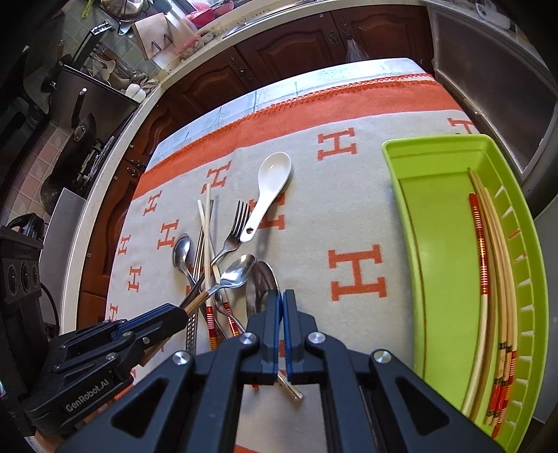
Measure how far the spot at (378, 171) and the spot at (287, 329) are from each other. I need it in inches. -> 7.0 inches
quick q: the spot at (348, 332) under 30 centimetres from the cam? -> yes
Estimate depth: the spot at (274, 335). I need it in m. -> 0.082 metres
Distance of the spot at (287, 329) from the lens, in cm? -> 8.8 centimetres
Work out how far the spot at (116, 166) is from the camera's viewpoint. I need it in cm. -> 45.8 centimetres
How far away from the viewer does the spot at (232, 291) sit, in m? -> 0.211 metres
